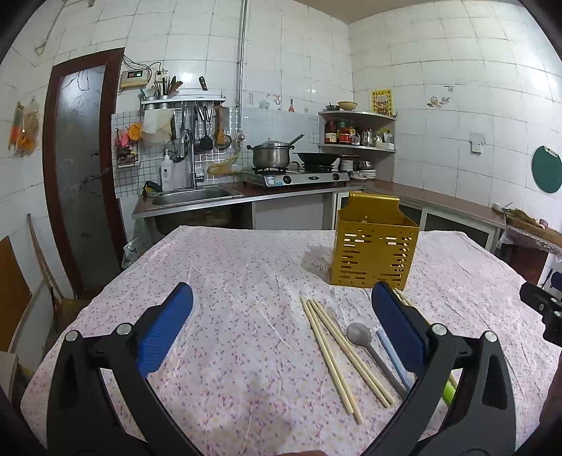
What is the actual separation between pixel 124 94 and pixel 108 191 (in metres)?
0.687

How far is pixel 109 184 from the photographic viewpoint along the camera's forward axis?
1.133 metres

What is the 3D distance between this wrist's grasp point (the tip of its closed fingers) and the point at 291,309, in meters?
0.220

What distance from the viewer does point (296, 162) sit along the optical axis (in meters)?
1.807

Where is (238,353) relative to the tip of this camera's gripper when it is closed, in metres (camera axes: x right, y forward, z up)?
(-0.054, 0.107, -0.130)

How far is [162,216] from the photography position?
0.954m

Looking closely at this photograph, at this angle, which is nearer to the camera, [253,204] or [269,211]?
[253,204]

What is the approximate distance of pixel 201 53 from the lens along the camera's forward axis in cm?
117.6

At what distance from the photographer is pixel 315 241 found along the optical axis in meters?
0.581

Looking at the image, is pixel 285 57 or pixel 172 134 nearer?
pixel 172 134

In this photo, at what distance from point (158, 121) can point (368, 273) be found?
1.358 m

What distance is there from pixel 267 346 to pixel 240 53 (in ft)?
6.121

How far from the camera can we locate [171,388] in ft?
0.560

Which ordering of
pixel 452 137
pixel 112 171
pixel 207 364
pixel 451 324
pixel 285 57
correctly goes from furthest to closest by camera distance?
pixel 285 57, pixel 452 137, pixel 112 171, pixel 451 324, pixel 207 364

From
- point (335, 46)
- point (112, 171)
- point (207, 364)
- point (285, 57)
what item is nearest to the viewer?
point (207, 364)

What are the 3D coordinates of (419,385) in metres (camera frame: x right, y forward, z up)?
(0.041, 0.041, -0.048)

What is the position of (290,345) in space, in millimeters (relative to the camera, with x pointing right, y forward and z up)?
(12, 258, -163)

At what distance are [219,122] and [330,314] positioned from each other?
1.459 m

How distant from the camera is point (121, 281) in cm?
34.0

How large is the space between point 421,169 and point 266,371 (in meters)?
2.002

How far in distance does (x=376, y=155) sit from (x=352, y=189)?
0.789 metres

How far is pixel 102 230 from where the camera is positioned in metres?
1.182

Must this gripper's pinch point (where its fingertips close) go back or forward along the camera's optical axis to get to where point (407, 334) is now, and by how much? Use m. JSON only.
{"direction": "back", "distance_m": 0.063}

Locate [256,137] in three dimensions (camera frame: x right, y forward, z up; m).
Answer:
(-0.196, 1.618, 0.683)

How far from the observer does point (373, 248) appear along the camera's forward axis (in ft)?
1.166

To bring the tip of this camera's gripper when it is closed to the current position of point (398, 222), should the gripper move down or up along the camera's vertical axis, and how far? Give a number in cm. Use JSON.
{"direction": "up", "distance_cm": 3.7}

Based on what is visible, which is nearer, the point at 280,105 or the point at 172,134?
the point at 172,134
